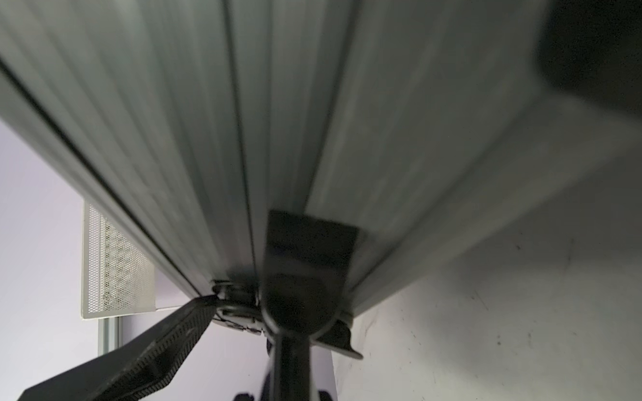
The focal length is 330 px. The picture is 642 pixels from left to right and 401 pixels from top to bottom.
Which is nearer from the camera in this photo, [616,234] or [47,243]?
[616,234]

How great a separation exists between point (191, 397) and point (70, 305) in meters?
0.28

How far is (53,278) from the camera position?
1.810 feet

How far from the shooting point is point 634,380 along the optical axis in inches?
4.30

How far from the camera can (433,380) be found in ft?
0.74

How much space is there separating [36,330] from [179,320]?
0.63 meters

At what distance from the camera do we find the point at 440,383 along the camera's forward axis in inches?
8.57

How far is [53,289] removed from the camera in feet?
1.79

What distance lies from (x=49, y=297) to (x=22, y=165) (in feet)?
0.86

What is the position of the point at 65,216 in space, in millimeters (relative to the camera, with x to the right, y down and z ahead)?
(-508, 29, 584)

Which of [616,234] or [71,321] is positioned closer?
[616,234]

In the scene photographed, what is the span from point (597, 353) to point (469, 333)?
0.231 feet

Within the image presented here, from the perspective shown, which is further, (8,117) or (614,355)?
(614,355)

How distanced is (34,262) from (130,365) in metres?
0.63

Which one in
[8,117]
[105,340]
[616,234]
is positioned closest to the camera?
[8,117]

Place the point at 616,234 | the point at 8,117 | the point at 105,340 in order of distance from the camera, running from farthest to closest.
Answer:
the point at 105,340 → the point at 616,234 → the point at 8,117

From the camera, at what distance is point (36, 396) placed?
4.77 inches

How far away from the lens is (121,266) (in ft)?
1.69

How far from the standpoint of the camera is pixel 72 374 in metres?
0.13

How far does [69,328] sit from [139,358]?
1.917ft

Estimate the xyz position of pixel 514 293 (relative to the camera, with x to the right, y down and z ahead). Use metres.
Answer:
(0.085, 0.039, 0.154)

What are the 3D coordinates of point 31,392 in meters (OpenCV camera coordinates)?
(-0.127, 0.078, 0.122)

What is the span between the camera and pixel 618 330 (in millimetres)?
114
